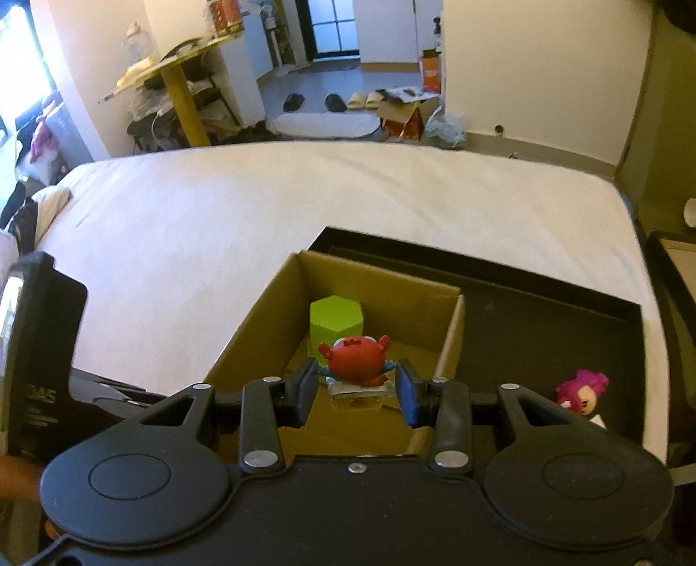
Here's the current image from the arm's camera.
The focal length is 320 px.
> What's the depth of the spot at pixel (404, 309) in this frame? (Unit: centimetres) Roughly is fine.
29 cm.
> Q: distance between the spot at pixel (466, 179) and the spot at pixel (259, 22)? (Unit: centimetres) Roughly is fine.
300 cm.
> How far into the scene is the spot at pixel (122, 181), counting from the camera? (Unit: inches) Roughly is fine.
29 in.
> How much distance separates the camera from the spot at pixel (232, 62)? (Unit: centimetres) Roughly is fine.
140 cm.
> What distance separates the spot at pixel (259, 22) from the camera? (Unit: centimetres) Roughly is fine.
215 cm.
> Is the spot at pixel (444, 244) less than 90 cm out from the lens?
Yes.
